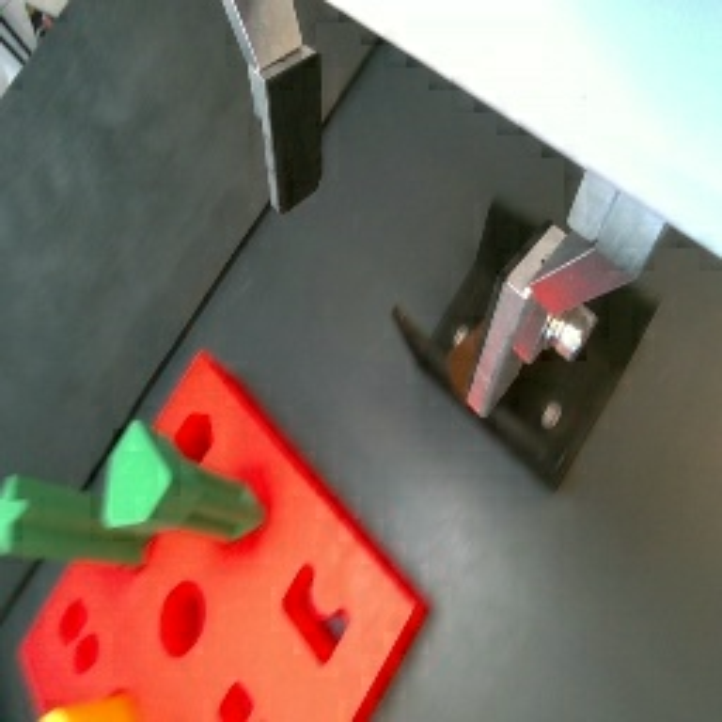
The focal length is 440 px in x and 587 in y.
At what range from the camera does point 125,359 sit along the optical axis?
429 mm

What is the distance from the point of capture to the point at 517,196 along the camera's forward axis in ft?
1.177

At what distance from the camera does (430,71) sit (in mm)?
428

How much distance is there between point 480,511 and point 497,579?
0.034m

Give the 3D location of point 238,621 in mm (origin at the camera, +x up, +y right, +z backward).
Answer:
(-128, -76, -292)

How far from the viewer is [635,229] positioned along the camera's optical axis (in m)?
0.083

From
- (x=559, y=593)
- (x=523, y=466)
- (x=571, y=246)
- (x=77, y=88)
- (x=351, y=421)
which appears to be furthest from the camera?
(x=77, y=88)

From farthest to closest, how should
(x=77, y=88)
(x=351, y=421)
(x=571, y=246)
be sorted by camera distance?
(x=77, y=88)
(x=351, y=421)
(x=571, y=246)

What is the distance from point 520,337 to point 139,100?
41.7 centimetres

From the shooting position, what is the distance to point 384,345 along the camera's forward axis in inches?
14.36

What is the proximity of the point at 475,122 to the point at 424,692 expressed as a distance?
1.135 ft

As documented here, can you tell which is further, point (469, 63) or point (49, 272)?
point (49, 272)

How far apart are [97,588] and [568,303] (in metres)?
0.374

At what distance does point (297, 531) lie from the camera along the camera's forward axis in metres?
0.294

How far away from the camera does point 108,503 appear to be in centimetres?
22.6

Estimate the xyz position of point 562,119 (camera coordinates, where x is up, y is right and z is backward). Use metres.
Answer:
(0.030, 0.034, -0.072)

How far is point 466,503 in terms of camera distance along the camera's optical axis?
1.014 feet

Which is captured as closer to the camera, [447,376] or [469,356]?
[469,356]

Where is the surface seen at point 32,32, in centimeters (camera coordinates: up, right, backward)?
(27.9, -35.8, -49.1)

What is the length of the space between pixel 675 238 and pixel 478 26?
31.0 cm

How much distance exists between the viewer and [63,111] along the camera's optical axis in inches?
15.18

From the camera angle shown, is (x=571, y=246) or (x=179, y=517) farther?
(x=179, y=517)

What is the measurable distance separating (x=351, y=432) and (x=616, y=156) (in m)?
0.297
